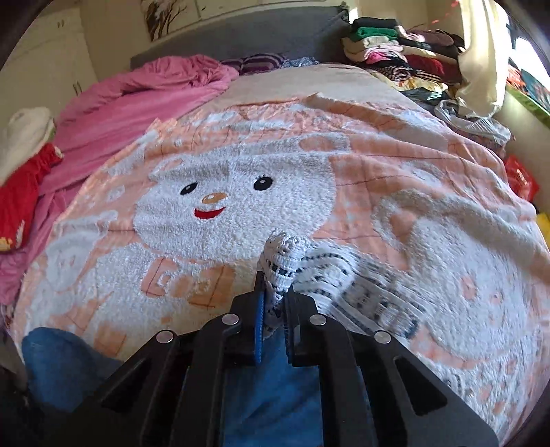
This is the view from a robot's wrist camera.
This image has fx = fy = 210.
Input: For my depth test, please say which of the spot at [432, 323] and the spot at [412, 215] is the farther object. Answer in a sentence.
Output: Given the spot at [432, 323] and the spot at [412, 215], the farther one from the lens is the spot at [412, 215].
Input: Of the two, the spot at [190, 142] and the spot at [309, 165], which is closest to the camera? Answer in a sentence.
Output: Out of the spot at [190, 142] and the spot at [309, 165], closest to the camera is the spot at [309, 165].
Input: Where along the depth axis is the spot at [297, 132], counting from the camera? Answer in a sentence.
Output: Looking through the camera, the spot at [297, 132] is about 33.4 cm away.
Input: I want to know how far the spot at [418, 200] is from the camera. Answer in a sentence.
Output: In this image, the depth of the spot at [418, 200] is roughly 18.1 cm.
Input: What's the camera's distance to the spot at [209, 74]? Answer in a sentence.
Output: The spot at [209, 74] appears at a camera distance of 79.1 cm.
